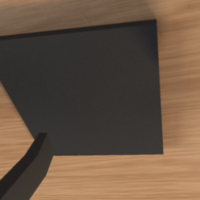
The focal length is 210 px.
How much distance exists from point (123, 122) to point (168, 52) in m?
0.06

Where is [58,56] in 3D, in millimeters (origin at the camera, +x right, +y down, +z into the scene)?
(-24, -26, 128)

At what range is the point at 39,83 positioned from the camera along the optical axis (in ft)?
0.47

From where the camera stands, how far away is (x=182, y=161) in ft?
0.58

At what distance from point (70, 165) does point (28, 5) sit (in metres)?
0.15

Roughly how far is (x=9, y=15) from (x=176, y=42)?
0.320 feet

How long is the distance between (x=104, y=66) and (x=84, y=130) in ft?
0.19

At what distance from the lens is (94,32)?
0.11 m

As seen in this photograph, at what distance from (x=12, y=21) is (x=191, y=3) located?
102 mm

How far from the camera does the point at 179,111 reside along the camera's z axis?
0.477 ft

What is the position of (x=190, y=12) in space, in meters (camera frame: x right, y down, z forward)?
(0.048, -0.046, 0.105)

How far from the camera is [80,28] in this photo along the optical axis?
0.400 ft

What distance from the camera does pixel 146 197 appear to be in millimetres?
223

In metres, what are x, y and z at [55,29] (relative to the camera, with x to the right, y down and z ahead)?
(-0.025, -0.042, 0.127)

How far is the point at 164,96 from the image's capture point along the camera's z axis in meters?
0.14

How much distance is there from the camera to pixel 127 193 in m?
0.23

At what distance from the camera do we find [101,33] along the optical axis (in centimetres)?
11.4
